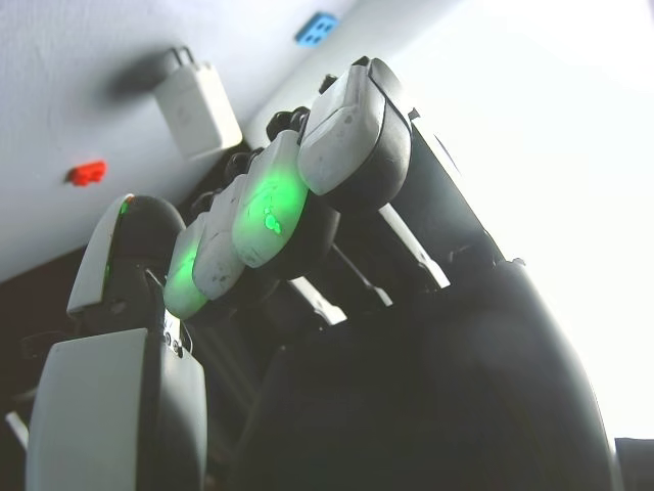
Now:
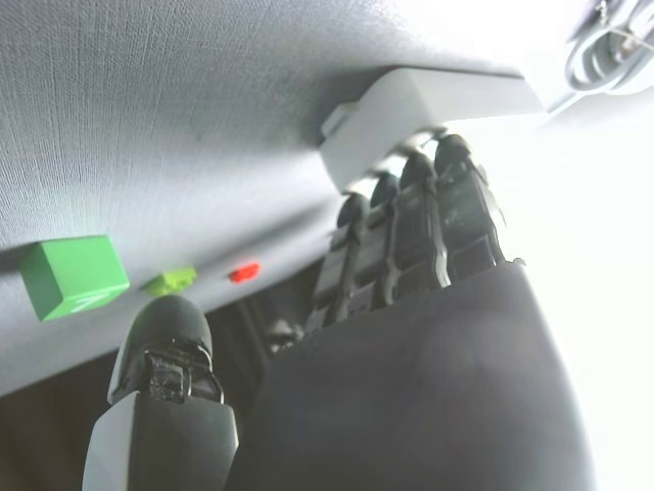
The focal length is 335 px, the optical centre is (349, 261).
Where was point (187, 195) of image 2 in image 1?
out of view
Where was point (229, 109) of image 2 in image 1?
out of view
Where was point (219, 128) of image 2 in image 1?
out of view
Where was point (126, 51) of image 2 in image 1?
out of view
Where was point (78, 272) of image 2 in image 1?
out of view
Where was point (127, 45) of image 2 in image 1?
out of view
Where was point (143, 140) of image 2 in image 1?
out of view
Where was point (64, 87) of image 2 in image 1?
out of view
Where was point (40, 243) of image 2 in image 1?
out of view
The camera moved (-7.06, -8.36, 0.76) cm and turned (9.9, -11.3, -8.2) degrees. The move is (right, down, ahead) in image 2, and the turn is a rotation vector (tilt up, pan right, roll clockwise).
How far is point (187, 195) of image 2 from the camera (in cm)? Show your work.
Same point in image 1: out of view, so can't triangulate
Estimated depth ≈ 17.7 cm
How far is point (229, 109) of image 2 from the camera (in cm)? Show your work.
Same point in image 1: out of view, so can't triangulate
Estimated depth ≈ 12.7 cm
